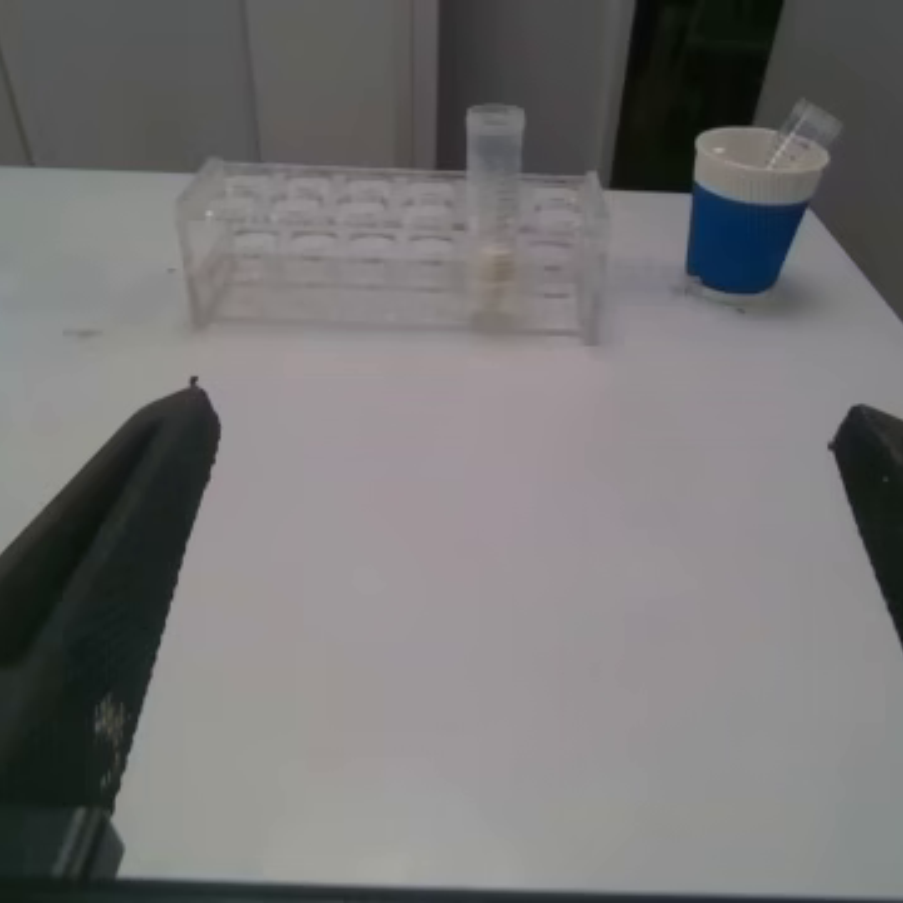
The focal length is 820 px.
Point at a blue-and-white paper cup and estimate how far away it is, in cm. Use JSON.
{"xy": [751, 199], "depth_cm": 47.3}
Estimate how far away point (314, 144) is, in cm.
125.5
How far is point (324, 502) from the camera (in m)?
0.367
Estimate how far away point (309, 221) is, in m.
0.458
